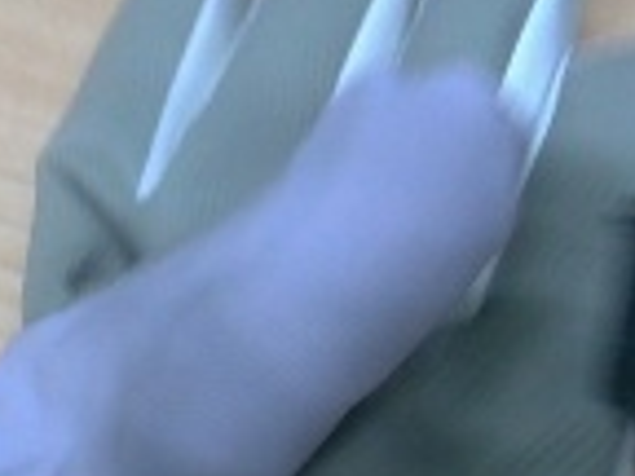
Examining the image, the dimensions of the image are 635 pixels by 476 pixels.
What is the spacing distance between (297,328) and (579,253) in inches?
1.89

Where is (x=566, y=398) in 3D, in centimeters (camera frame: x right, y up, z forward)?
(3.1, -2.0, 12.8)

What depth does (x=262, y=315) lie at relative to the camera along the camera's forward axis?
0.119m

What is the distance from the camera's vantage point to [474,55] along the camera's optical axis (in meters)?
0.170

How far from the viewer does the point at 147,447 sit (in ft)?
0.398

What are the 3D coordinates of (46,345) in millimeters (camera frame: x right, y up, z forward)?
(-41, -16, 140)

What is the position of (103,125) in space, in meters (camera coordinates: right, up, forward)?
(-0.039, 0.021, 0.172)

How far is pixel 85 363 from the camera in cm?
13.3

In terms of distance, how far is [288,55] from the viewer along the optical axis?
171 mm

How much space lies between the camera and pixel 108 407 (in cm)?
12.7

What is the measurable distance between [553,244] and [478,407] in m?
0.029

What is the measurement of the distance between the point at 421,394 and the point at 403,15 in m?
0.074

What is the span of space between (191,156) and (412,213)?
0.058m

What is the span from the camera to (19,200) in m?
0.197

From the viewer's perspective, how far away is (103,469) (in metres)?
0.123

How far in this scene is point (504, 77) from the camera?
16.6 cm

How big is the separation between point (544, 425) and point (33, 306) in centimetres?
8.3
